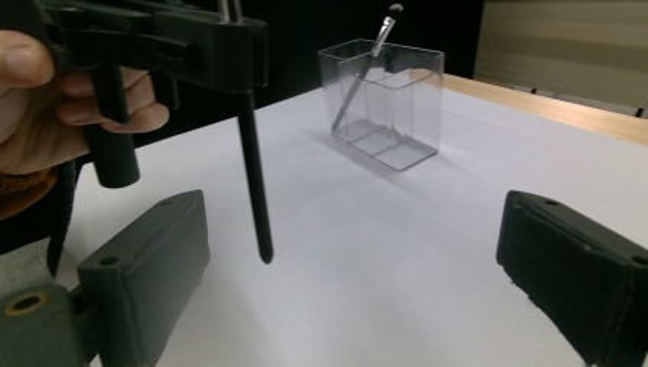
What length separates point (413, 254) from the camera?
23.7 cm

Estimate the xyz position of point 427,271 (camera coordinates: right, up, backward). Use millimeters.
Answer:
(71, -59, -224)

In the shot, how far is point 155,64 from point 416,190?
0.761 ft

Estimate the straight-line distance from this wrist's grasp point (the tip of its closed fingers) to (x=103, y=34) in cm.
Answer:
10.5

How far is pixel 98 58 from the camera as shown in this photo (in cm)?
11.9

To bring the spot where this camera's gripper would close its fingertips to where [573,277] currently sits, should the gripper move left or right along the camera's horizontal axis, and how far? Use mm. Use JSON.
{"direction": "right", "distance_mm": 44}

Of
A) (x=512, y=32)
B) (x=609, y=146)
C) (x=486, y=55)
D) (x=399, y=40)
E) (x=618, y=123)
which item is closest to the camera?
(x=609, y=146)

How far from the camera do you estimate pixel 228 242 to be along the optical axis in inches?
11.05

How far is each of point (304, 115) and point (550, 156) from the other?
0.30 meters

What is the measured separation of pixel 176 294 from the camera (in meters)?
0.07

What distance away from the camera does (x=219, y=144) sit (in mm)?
445

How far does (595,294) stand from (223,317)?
20.7cm

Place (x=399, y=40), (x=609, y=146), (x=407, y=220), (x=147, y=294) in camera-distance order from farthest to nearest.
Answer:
(x=399, y=40) → (x=609, y=146) → (x=407, y=220) → (x=147, y=294)

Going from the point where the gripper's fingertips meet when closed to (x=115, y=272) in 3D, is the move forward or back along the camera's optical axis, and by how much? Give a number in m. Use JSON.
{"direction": "back", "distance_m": 0.056}

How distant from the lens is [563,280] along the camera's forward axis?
2.83 inches

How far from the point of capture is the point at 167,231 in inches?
2.81

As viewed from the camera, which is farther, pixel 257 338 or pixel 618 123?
pixel 618 123

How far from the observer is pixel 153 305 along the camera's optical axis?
6.5 centimetres

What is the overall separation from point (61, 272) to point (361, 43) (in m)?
0.37

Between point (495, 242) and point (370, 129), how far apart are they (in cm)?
15.5

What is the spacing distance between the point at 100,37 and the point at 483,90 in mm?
514

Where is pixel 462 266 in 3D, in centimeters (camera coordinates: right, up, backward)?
(9.4, -5.5, -22.2)

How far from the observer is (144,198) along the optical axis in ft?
1.19

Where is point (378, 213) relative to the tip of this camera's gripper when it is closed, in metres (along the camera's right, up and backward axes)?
(0.038, -0.016, -0.168)

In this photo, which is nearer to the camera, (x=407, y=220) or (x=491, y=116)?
(x=407, y=220)

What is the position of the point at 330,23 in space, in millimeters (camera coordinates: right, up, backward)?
(22, 429, -882)

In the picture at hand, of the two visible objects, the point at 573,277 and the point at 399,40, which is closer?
the point at 573,277
